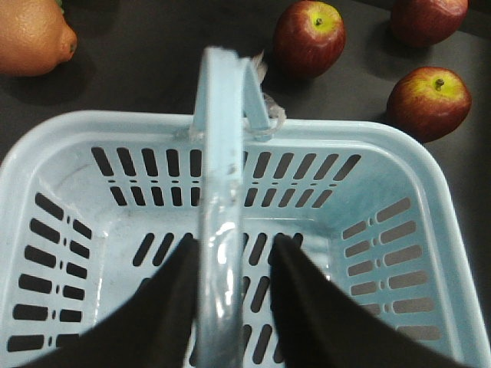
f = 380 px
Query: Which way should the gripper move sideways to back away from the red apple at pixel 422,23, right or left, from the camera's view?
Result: Left
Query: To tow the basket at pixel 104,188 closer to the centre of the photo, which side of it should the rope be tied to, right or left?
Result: Right
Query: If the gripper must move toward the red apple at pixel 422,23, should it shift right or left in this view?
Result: Right
